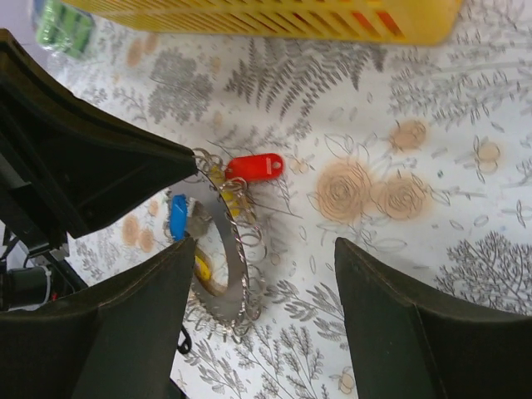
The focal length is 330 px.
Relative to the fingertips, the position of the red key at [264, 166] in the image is higher.
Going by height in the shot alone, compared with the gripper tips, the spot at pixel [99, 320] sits lower.
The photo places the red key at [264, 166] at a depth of 26.0 cm.
